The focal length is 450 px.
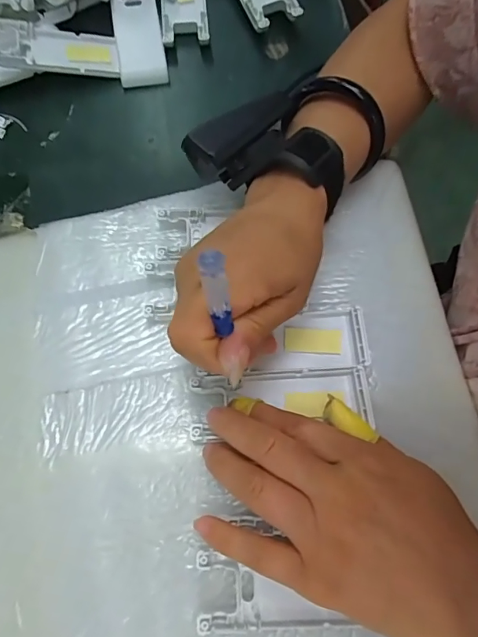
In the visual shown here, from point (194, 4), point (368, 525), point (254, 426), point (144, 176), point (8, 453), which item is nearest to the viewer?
point (368, 525)

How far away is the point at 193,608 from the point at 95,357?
0.153m

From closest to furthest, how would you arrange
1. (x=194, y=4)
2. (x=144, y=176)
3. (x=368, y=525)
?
(x=368, y=525) → (x=144, y=176) → (x=194, y=4)

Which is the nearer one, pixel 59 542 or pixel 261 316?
pixel 261 316

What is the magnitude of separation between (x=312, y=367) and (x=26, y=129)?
0.947 feet

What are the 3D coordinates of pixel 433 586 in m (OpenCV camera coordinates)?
(0.082, 0.113, 0.195)

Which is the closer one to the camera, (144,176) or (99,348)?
(99,348)

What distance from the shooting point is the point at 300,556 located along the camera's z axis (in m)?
0.211

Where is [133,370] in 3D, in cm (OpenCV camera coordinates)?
(-6.8, 3.3, 28.3)

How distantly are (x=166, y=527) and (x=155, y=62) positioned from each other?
346 mm

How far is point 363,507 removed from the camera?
0.210 meters

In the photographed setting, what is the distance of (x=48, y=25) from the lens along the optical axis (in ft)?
1.185

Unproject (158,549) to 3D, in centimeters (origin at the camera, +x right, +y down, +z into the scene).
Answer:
(-4.5, 12.9, 25.1)

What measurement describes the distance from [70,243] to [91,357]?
0.084 metres

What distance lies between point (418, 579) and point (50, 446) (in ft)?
0.670

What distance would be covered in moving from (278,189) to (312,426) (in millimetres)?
134

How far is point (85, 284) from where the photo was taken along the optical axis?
11.84 inches

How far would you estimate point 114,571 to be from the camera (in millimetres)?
247

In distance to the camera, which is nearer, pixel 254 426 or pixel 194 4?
pixel 254 426

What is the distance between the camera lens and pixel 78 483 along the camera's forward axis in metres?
0.261

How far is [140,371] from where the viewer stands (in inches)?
11.13

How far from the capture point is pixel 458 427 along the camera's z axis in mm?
304

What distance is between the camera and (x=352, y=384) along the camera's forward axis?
0.275 m
